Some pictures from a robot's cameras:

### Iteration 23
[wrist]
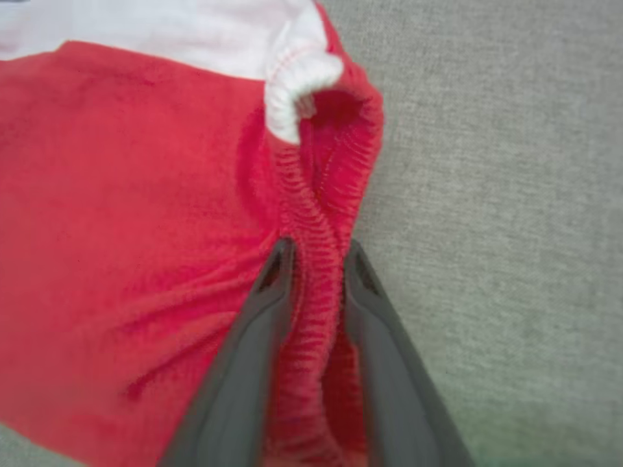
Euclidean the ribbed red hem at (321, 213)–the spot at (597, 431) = 9.8 cm
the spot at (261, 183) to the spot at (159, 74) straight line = 5.9 cm
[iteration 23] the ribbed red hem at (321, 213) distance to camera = 9.2 cm
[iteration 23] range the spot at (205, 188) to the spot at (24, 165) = 7.5 cm

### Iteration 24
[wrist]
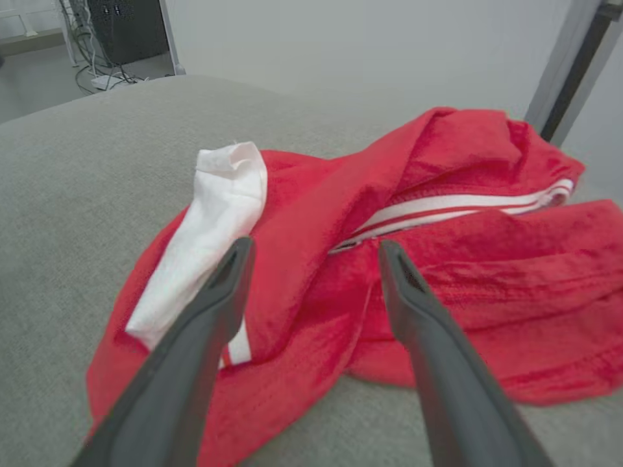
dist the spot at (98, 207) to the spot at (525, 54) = 61.6 cm
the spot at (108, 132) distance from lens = 34.2 cm
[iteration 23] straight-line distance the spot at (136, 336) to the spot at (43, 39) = 12.9 cm
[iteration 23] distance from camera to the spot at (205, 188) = 10.5 cm
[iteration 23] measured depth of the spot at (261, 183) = 10.3 cm
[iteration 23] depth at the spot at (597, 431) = 8.2 cm
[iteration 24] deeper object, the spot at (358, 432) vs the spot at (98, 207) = the spot at (98, 207)
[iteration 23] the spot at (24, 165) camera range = 11.9 cm
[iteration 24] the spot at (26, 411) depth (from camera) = 14.1 cm
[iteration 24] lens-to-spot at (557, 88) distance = 48.9 cm
